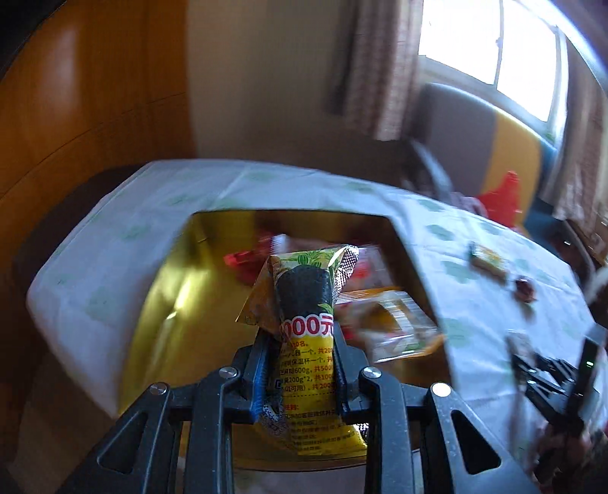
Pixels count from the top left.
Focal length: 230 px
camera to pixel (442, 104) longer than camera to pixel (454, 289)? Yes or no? Yes
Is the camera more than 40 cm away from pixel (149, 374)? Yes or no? No
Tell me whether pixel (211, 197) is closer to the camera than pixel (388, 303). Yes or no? No
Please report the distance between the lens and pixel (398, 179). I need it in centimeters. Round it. 108 cm, roughly.
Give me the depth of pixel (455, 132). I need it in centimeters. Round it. Maybe 78 cm.
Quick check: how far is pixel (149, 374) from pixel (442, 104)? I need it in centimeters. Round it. Looks like 129 cm.
